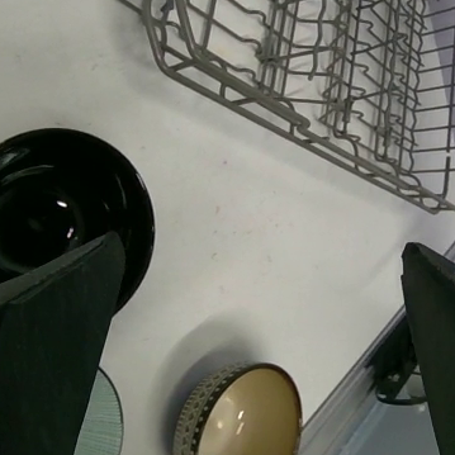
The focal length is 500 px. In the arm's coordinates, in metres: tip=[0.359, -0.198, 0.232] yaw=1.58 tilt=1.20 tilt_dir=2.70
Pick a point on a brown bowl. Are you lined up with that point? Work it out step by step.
Brown bowl: pixel (236, 441)
Where the gripper would land if lowered vertically: (10, 246)
Offset right in the picture ≈ 0.191 m
Offset up in the picture ≈ -0.160 m
Picture right, in the arm's axes = (cos(yaw), sin(yaw)) = (cos(1.58), sin(1.58)) = (-0.009, 1.000)
Picture up, in the arm's axes = (-sin(yaw), cos(yaw)) = (-1.000, -0.009)
Move = offset right × picture right + offset up × picture up = 0.191 × (-0.009, 1.000) + (-0.160) × (-1.000, -0.009) = (0.158, 0.192) m
Goal = tip + move = (0.359, -0.198) + (0.158, 0.192) = (0.517, -0.006) m
Distance to move = √(0.158² + 0.192²) = 0.249 m
Lined up (within 0.02 m)? 0.249 ≥ 0.02, so no
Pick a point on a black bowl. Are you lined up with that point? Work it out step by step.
Black bowl: pixel (47, 192)
Where the gripper would land if lowered vertically: (10, 246)
Offset right in the picture ≈ 0.018 m
Offset up in the picture ≈ 0.034 m
Picture right, in the arm's axes = (cos(yaw), sin(yaw)) = (cos(1.58), sin(1.58)) = (-0.009, 1.000)
Picture up, in the arm's axes = (-sin(yaw), cos(yaw)) = (-1.000, -0.009)
Move = offset right × picture right + offset up × picture up = 0.018 × (-0.009, 1.000) + 0.034 × (-1.000, -0.009) = (-0.034, 0.018) m
Goal = tip + move = (0.359, -0.198) + (-0.034, 0.018) = (0.325, -0.180) m
Distance to move = √((-0.034)² + 0.018²) = 0.038 m
Lined up (within 0.02 m)? 0.038 ≥ 0.02, so no
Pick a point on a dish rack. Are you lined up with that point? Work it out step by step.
Dish rack: pixel (317, 8)
Where the gripper would land if lowered vertically: (10, 246)
Offset right in the picture ≈ 0.293 m
Offset up in the picture ≈ 0.258 m
Picture right, in the arm's axes = (cos(yaw), sin(yaw)) = (cos(1.58), sin(1.58)) = (-0.009, 1.000)
Picture up, in the arm's axes = (-sin(yaw), cos(yaw)) = (-1.000, -0.009)
Move = offset right × picture right + offset up × picture up = 0.293 × (-0.009, 1.000) + 0.258 × (-1.000, -0.009) = (-0.261, 0.291) m
Goal = tip + move = (0.359, -0.198) + (-0.261, 0.291) = (0.098, 0.093) m
Distance to move = √((-0.261)² + 0.291²) = 0.391 m
Lined up (within 0.02 m)? 0.391 ≥ 0.02, so no
